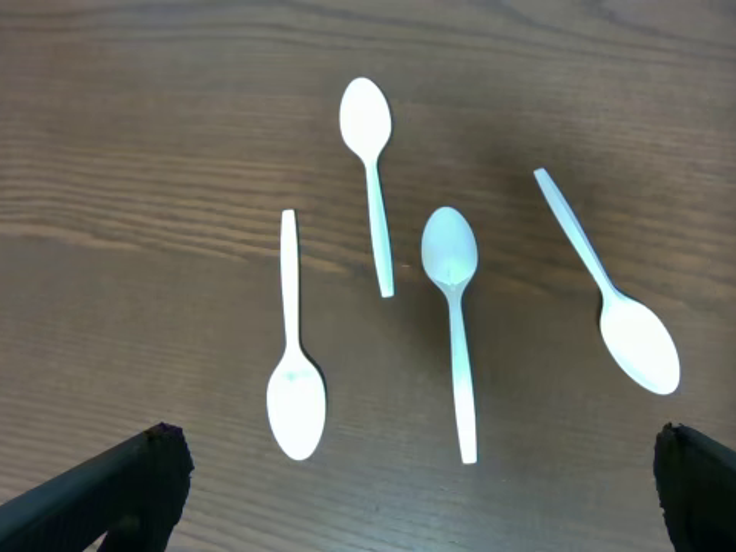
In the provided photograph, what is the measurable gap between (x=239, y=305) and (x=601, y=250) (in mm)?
247

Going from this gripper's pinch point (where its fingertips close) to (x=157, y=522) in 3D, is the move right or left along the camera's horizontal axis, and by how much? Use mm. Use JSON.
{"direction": "left", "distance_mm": 45}

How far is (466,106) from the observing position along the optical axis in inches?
14.62

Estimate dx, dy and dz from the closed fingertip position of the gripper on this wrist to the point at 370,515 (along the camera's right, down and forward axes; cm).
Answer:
(-0.6, 10.7, 19.7)

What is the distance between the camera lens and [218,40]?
43.8 centimetres

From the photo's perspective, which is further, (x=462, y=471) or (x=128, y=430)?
(x=128, y=430)

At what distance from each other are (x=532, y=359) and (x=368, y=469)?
0.397 ft

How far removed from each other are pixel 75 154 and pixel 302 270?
225 mm

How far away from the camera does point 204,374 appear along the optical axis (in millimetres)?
340

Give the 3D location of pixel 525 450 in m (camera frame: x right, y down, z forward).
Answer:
(0.093, 0.103, 0.287)

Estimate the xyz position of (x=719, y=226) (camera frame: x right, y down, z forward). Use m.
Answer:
(0.232, -0.033, 0.306)

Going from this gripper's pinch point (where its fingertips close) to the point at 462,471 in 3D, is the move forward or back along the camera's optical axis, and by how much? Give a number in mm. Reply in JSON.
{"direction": "forward", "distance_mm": 195}

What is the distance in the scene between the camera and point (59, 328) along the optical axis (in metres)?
0.373

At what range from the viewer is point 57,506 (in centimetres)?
6.9

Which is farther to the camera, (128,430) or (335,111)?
(335,111)

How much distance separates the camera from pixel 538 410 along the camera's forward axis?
292 mm

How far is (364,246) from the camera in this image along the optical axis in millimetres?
349

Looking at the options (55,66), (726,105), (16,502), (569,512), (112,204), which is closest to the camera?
(16,502)

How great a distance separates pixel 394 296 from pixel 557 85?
204 millimetres

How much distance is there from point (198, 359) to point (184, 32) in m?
0.291

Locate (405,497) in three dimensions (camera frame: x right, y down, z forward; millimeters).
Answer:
(23, 131, 291)

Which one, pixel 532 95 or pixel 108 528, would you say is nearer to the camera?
pixel 108 528

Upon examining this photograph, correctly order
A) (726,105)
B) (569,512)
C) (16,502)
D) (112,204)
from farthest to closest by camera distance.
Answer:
(112,204) → (726,105) → (569,512) → (16,502)

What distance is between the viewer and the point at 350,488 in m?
0.299

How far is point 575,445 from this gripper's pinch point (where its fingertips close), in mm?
229

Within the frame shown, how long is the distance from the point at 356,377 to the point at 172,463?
9.00 inches

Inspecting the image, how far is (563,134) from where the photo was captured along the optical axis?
34.9 centimetres
